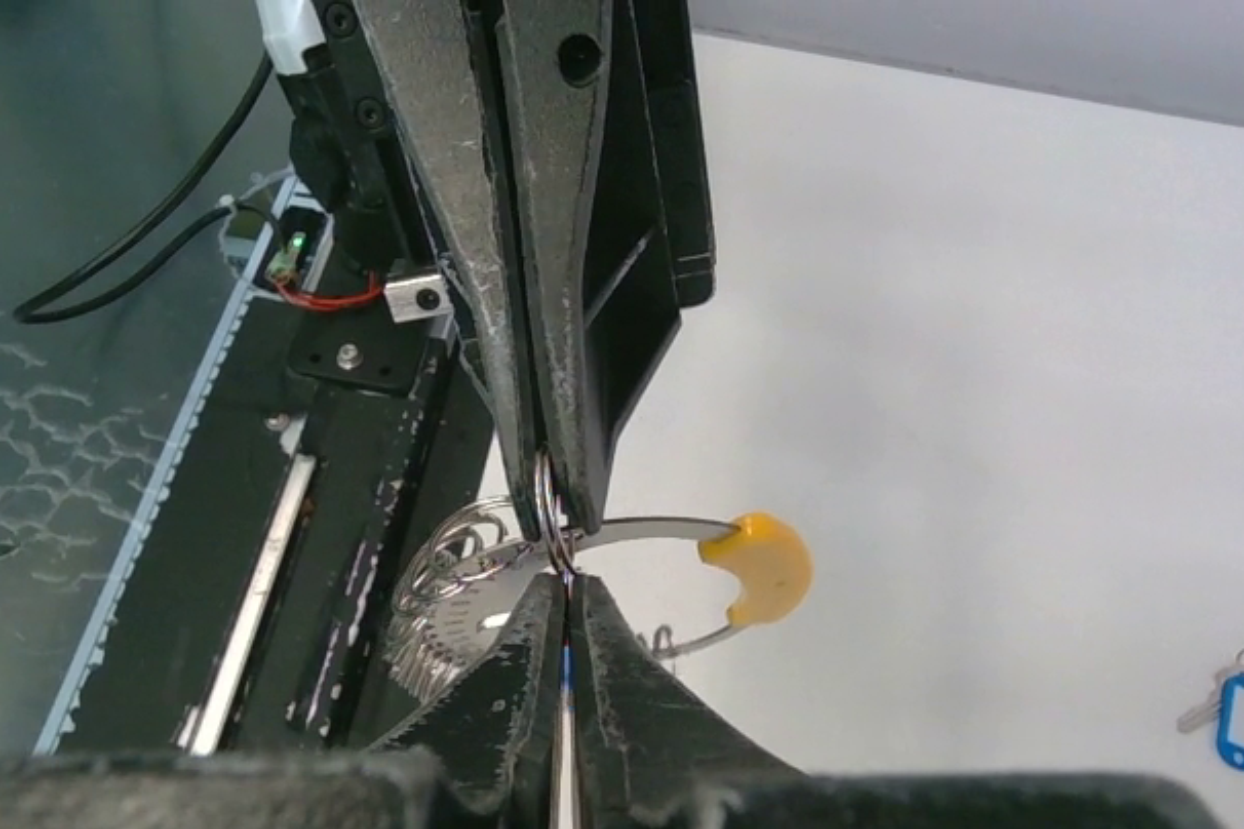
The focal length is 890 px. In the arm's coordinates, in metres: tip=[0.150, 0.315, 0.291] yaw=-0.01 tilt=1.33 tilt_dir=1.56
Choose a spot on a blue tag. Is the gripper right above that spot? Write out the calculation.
Blue tag: at (1242, 727)
Spot straight below the gripper: (560, 794)
Offset right in the image ≈ 0.337 m
Offset up in the image ≈ 0.029 m
Image right, in the arm's axes = (cos(yaw), sin(yaw)) = (cos(-0.01), sin(-0.01)) = (1.000, -0.010)
Image up, in the arm's axes = (-sin(yaw), cos(yaw)) = (0.010, 1.000)
Move = offset right * image right + offset up * image up = 0.337 * (1.000, -0.010) + 0.029 * (0.010, 1.000) = (0.337, 0.026) m
Target = tip + move = (0.150, 0.315) + (0.337, 0.026) = (0.487, 0.341) m
Distance to move = sqrt(0.337^2 + 0.026^2) = 0.338 m
Lined up (within 0.02 m)? 0.338 >= 0.02, so no
